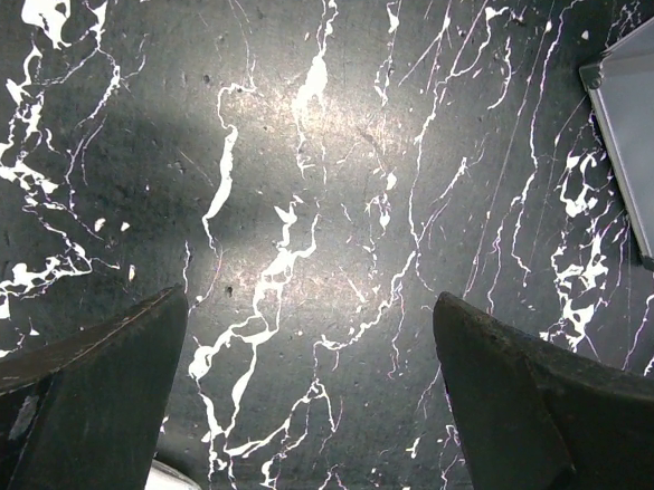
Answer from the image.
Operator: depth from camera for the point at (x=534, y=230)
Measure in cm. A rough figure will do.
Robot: About 28cm.
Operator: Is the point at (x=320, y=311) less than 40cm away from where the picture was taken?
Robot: Yes.
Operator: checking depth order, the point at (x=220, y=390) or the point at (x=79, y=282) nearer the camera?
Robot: The point at (x=79, y=282).
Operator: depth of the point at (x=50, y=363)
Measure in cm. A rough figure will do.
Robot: About 8cm.
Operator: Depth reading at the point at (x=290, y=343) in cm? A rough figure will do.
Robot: About 25cm.
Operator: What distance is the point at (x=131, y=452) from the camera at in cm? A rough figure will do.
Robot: About 10cm.
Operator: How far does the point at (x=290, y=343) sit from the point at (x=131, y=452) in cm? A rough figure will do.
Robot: About 15cm.
